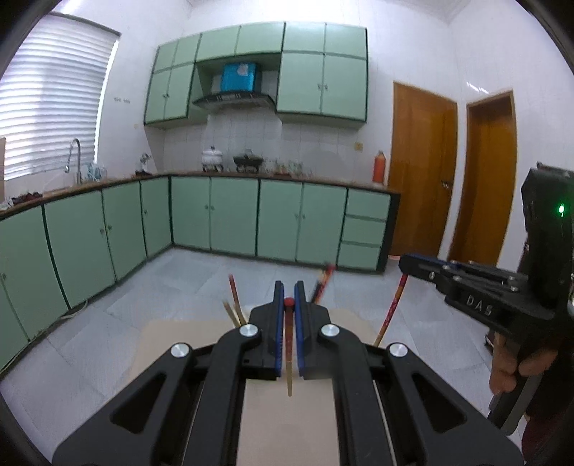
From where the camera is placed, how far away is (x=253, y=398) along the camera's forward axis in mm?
313

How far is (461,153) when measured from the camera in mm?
1877

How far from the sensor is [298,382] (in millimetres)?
358

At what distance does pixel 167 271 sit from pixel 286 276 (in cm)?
102.3

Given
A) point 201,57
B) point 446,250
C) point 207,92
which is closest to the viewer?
point 201,57

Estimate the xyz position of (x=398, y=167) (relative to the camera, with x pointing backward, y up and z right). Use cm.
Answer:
(-211.0, 74.1, 118.4)

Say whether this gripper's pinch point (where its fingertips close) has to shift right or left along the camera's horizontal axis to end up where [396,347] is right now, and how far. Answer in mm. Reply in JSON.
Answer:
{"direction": "right", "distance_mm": 42}

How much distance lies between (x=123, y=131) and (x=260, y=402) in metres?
2.510

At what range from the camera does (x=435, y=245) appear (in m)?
2.306

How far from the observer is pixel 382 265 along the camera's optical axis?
188.7 cm

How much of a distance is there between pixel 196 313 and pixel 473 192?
114.67 inches

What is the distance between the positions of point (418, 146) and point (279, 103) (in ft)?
5.097

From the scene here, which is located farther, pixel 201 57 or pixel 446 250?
pixel 446 250

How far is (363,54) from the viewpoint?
55.31 inches

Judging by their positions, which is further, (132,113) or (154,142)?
(154,142)

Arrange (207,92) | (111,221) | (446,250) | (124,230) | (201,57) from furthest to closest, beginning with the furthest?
1. (446,250)
2. (207,92)
3. (201,57)
4. (124,230)
5. (111,221)

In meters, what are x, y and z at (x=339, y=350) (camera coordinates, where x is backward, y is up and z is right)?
(-0.071, -0.041, 0.018)

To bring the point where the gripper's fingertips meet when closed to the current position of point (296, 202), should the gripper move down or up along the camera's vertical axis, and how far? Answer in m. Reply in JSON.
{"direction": "up", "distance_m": 0.307}

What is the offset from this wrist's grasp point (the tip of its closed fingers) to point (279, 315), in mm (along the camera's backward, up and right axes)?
(35, -2, -4)

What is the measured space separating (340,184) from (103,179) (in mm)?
2153

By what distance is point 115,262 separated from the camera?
4.146ft

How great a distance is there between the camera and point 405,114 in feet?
6.270

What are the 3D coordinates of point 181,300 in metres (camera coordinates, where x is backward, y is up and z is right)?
(-1.333, -0.441, -0.730)

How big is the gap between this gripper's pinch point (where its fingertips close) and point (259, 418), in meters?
0.311

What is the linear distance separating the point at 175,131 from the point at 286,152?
147.1 cm

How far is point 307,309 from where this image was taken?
10.0 cm

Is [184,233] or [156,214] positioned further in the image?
[184,233]
